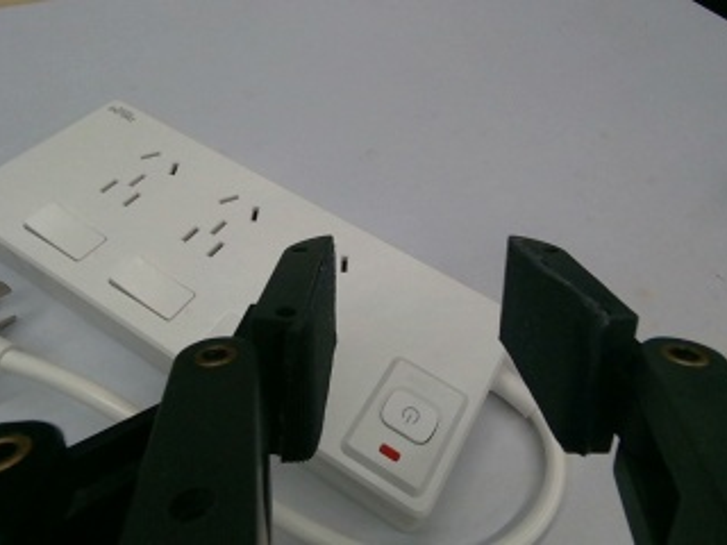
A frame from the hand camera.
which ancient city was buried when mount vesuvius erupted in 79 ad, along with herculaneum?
it was pompeii.
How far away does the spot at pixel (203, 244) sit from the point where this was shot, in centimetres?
19.5 centimeters, roughly.
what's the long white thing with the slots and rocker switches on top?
it's a power strip.
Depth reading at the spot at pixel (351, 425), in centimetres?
Estimated at 15.8 centimeters.
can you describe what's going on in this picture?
a dark two-jawed gripper is open in front of a white electrical item lying on a plain, pale surface. a white cord curves around beneath it, and there's a small red patch near one end.
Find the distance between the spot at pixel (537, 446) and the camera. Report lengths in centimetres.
I'd estimate 18.3 centimeters.
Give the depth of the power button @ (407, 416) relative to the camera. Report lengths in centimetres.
It's 15.9 centimeters away.
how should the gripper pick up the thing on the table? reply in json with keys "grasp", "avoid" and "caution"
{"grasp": "close the jaws across the narrow width of the body, on its long side edges", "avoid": "pressing the switches or pulling on the cord", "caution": "make sure it's unplugged and the cord isn't snagged before lifting"}
